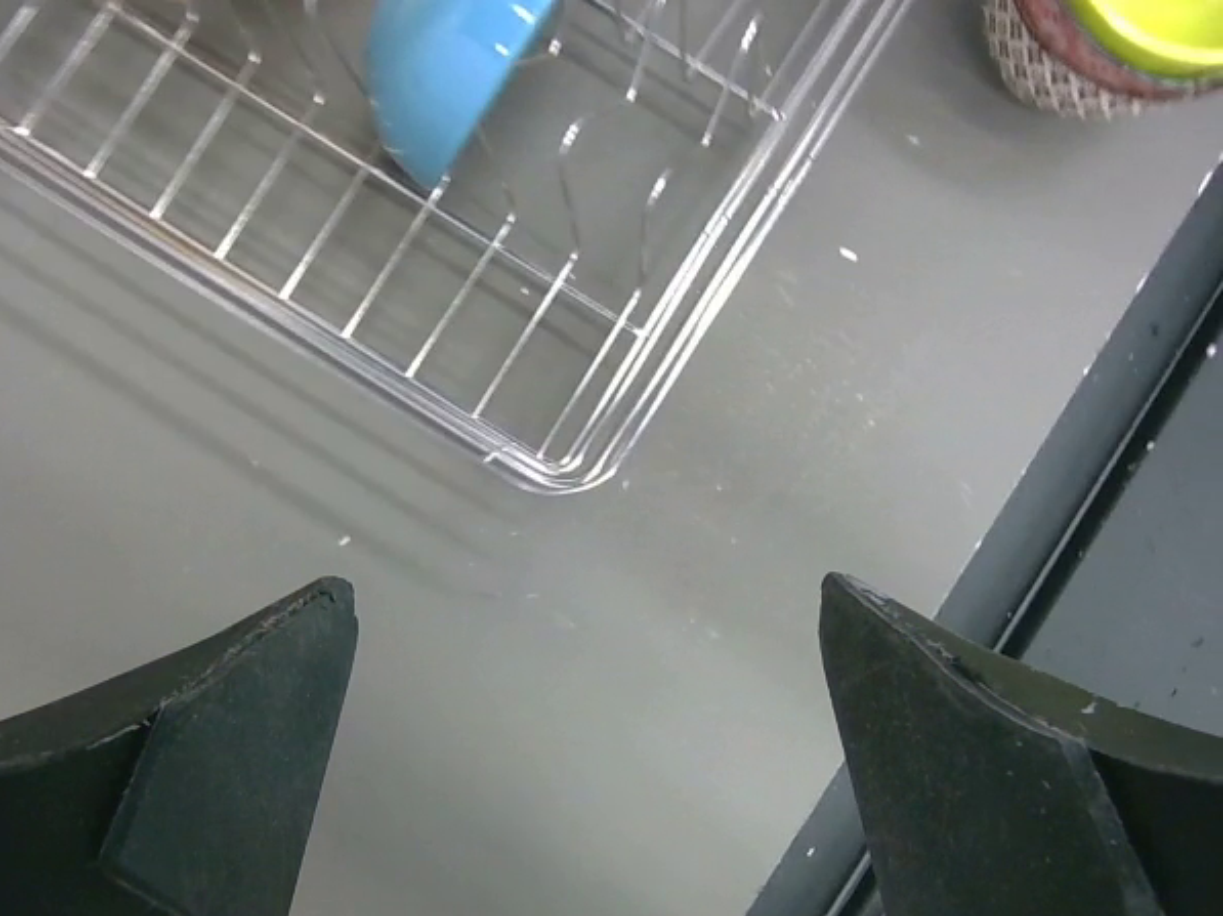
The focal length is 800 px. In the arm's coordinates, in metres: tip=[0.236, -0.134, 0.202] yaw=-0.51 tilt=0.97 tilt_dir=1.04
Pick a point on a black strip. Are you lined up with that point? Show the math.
Black strip: pixel (1101, 410)
Spot straight below the gripper: (577, 583)
Offset right in the image ≈ 0.239 m
Offset up in the image ≈ 0.077 m
Image right, in the arm's axes = (cos(yaw), sin(yaw)) = (cos(-0.51), sin(-0.51)) = (0.873, -0.488)
Image up, in the arm's axes = (-sin(yaw), cos(yaw)) = (0.488, 0.873)
Move = offset right * image right + offset up * image up = 0.239 * (0.873, -0.488) + 0.077 * (0.488, 0.873) = (0.246, -0.049) m
New position = tip + move = (0.236, -0.134) + (0.246, -0.049) = (0.482, -0.183) m
Distance to move = sqrt(0.246^2 + (-0.049)^2) = 0.251 m
Lined up (within 0.02 m)? 0.251 >= 0.02, so no
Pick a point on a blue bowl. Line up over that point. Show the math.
Blue bowl: pixel (449, 72)
Spot straight below the gripper: (577, 583)
Offset right in the image ≈ -0.042 m
Offset up in the image ≈ 0.165 m
Image right, in the arm's axes = (cos(yaw), sin(yaw)) = (cos(-0.51), sin(-0.51)) = (0.873, -0.488)
Image up, in the arm's axes = (-sin(yaw), cos(yaw)) = (0.488, 0.873)
Move = offset right * image right + offset up * image up = -0.042 * (0.873, -0.488) + 0.165 * (0.488, 0.873) = (0.044, 0.165) m
New position = tip + move = (0.236, -0.134) + (0.044, 0.165) = (0.280, 0.031) m
Distance to move = sqrt(0.044^2 + 0.165^2) = 0.171 m
Lined up before the move (within 0.02 m)? 0.171 >= 0.02, so no
